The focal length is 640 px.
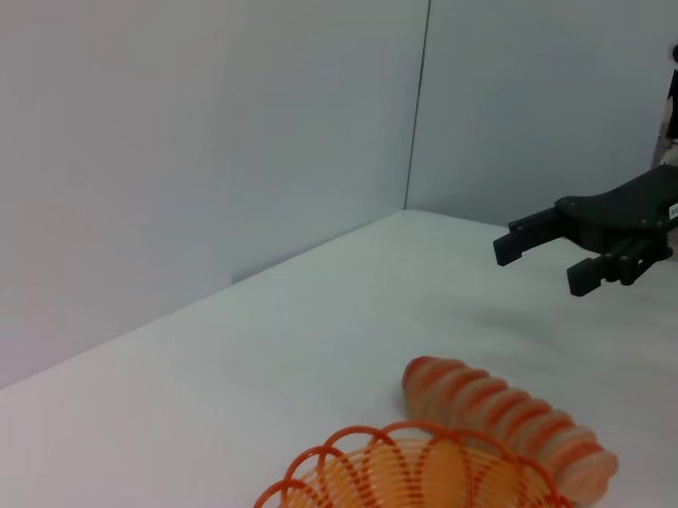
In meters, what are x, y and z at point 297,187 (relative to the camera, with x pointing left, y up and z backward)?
(0.036, 0.071, -0.660)

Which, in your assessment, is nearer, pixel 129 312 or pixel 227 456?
pixel 227 456

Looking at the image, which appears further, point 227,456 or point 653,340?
point 653,340

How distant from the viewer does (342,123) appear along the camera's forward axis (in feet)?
2.315

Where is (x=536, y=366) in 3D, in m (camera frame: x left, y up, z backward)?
(-0.155, -0.084, -0.493)

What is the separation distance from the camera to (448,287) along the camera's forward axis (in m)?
0.636

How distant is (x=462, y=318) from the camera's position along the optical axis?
56.8cm

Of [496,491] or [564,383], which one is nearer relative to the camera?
[496,491]

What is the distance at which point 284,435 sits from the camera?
39.6 cm

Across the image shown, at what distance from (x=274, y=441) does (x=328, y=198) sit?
374 mm

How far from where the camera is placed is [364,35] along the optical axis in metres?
0.704

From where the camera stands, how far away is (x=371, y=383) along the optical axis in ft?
1.499

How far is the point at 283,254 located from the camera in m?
0.670

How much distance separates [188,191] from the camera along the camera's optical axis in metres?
0.527

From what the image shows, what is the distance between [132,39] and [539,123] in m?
0.547

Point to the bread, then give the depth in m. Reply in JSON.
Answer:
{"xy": [510, 424], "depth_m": 0.362}

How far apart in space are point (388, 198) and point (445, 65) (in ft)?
0.621

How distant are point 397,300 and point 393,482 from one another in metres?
0.284
